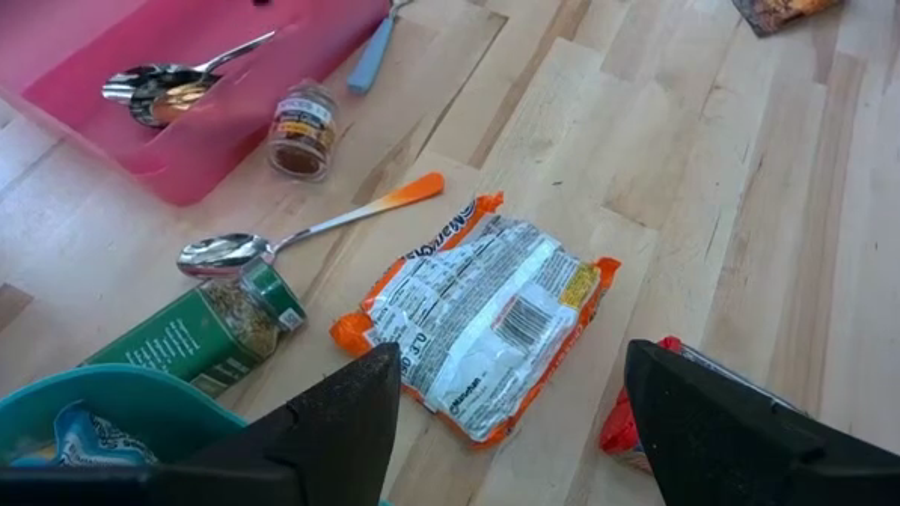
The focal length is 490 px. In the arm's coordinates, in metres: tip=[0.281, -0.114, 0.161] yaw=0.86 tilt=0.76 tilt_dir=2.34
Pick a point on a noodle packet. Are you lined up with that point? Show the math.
Noodle packet: at (475, 307)
Going straight down, the gripper lands at: (468, 431)
Error right in the picture ≈ 0.003 m
Error up in the picture ≈ 0.062 m
Picture right, in the arm's axes = (cos(yaw), sin(yaw)) = (cos(0.86), sin(0.86)) = (0.652, 0.758)
Picture up, in the arm's axes = (-sin(yaw), cos(yaw)) = (-0.758, 0.652)
Move = error right × picture right + error up × picture up = 0.003 × (0.652, 0.758) + 0.062 × (-0.758, 0.652) = (-0.045, 0.043) m
Target = tip + move = (0.281, -0.114) + (-0.045, 0.043) = (0.236, -0.071) m
Length of the move = √((-0.045)² + 0.043²) = 0.062 m
Lined up (within 0.02 m)? 0.062 ≥ 0.02, so no
